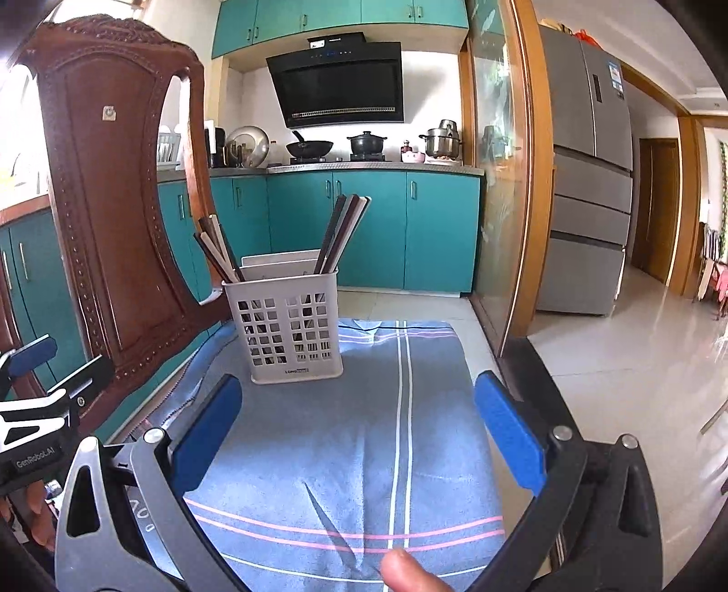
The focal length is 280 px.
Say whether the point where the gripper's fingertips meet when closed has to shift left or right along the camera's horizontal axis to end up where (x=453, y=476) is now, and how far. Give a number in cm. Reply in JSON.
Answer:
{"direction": "right", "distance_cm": 8.9}

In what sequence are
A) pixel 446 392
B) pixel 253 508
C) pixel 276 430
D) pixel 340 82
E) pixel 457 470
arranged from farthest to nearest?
pixel 340 82
pixel 446 392
pixel 276 430
pixel 457 470
pixel 253 508

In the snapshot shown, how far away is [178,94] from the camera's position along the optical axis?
3.583 feet

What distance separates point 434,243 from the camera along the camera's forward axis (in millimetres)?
1558

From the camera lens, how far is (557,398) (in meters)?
0.821

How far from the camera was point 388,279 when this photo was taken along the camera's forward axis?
168.9 centimetres

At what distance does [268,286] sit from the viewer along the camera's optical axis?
32.0 cm

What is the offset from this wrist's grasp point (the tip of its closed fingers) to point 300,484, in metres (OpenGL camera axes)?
(-0.058, -0.145, -0.094)

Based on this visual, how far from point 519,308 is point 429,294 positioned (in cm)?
62.4

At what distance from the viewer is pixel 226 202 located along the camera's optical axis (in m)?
1.176

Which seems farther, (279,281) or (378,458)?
(279,281)

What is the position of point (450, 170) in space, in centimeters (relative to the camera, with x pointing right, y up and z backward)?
(50.0, 69.2, -138.0)

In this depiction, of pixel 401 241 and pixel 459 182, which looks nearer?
pixel 459 182

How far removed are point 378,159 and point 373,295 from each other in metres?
0.856

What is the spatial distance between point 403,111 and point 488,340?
1.580 m

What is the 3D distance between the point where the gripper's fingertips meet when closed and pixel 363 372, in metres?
0.268

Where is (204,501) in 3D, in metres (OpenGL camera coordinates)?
(-0.152, -0.201, -0.187)

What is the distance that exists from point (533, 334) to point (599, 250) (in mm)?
711

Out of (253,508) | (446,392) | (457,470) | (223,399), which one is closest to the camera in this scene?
(223,399)

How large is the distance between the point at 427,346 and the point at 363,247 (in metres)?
1.261

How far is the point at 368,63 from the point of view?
1325mm

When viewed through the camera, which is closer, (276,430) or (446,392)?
(276,430)

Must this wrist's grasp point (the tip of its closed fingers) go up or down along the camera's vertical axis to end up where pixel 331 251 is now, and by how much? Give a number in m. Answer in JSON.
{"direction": "up", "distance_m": 0.087}

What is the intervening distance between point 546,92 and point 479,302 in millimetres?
1169

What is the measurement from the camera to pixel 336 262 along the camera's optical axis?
321mm

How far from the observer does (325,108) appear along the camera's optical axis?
5.397ft

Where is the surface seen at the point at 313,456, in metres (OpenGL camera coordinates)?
(-0.049, -0.168, -0.257)
